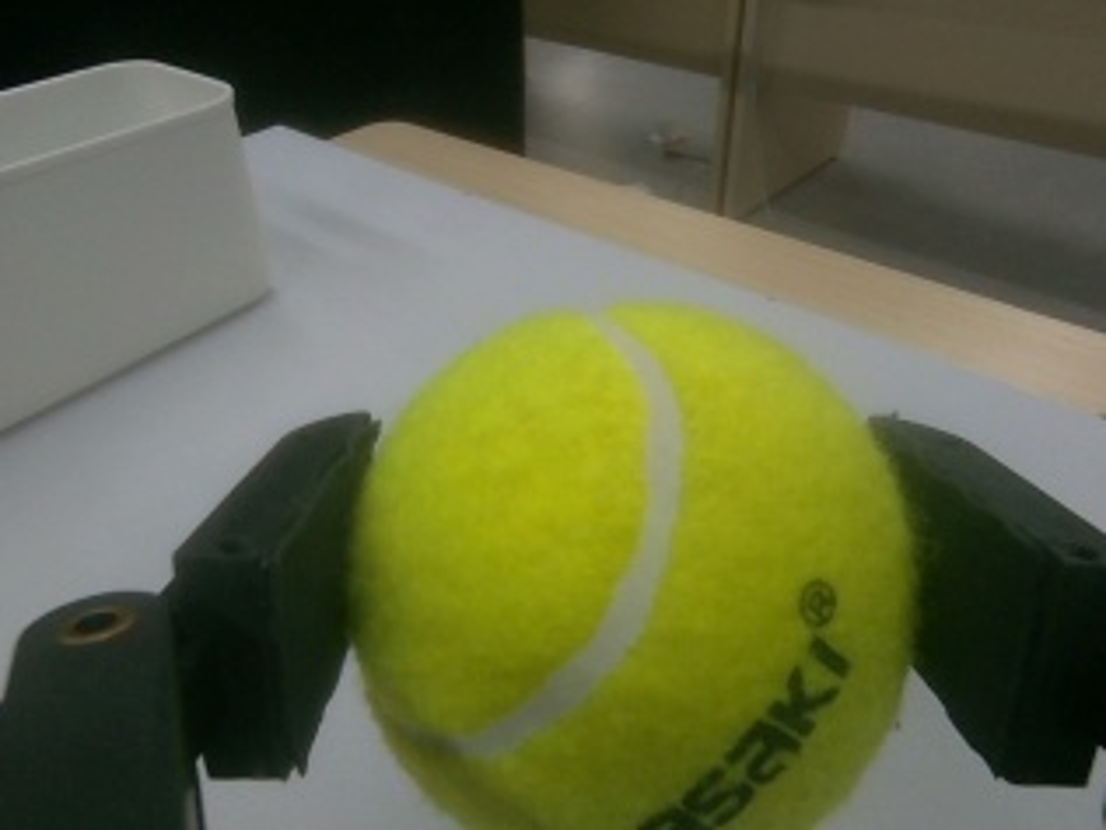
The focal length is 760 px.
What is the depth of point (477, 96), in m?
1.419
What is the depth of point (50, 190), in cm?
27.5
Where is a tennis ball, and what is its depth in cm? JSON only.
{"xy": [635, 579], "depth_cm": 5.9}
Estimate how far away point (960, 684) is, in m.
0.074
